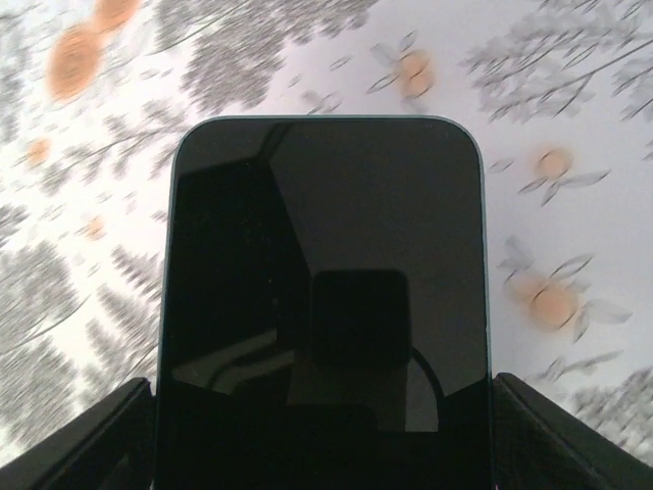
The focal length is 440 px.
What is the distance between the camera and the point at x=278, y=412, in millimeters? 91
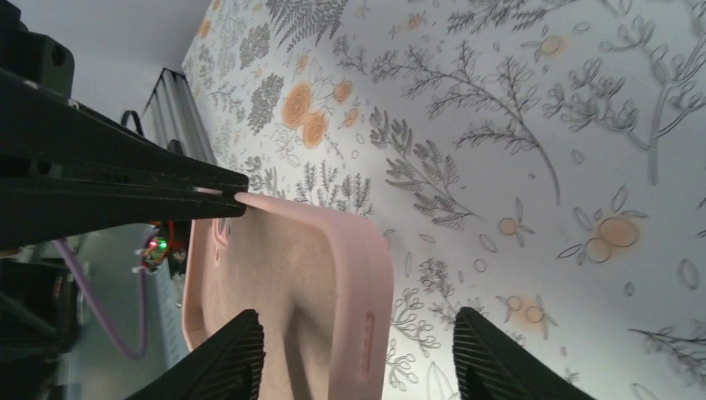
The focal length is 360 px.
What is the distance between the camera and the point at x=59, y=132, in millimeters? 90
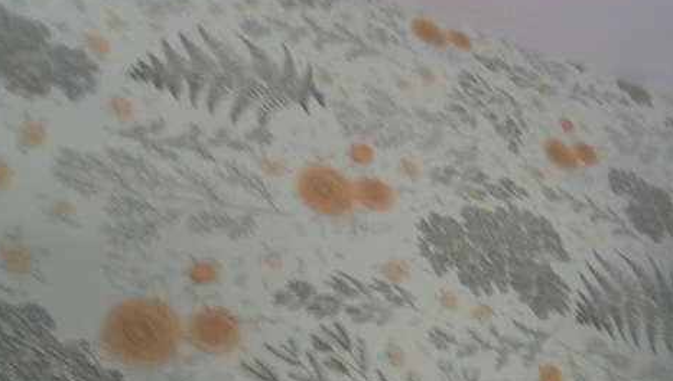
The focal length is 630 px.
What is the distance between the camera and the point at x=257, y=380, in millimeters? 355
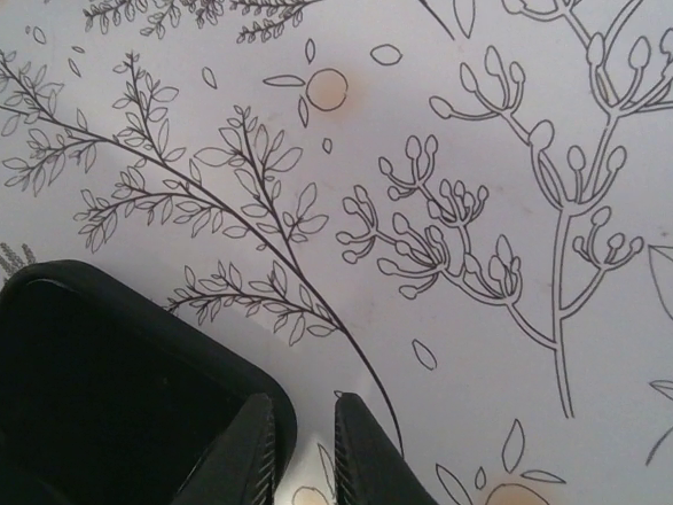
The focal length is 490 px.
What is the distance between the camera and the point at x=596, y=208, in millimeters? 94
